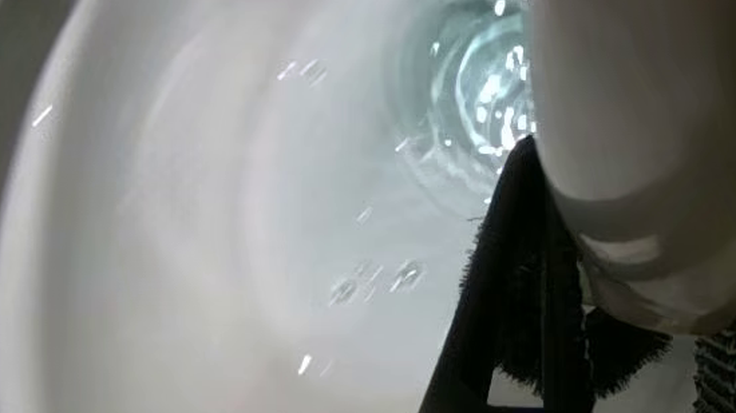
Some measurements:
From the camera, how far is the spot at (419, 104)? Roughly is fine.
=> 450 millimetres.
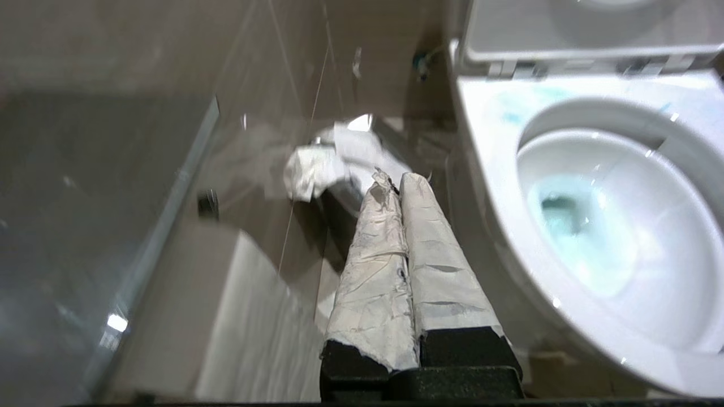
From the camera, how far is the spot at (522, 41)? Roughly is fine.
=> 563 millimetres.
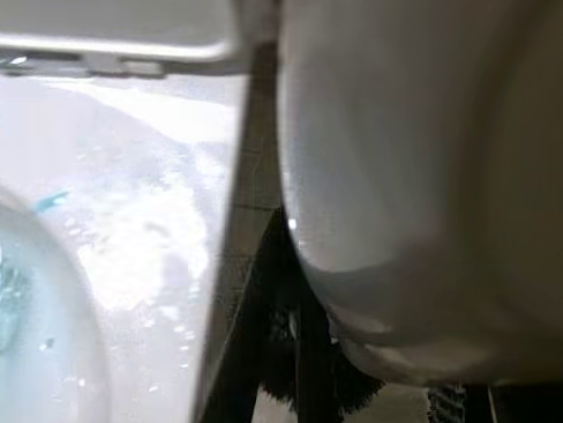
From the camera, how far is the spot at (24, 170)? Roughly is fine.
=> 430 millimetres.
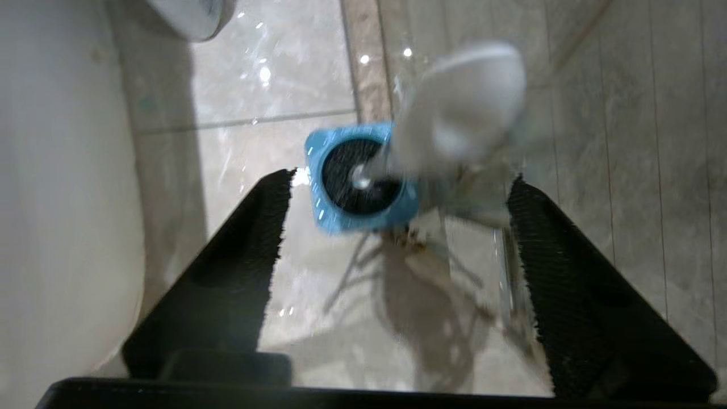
From the camera, how far is the spot at (225, 30)? Roughly is fine.
=> 488 millimetres.
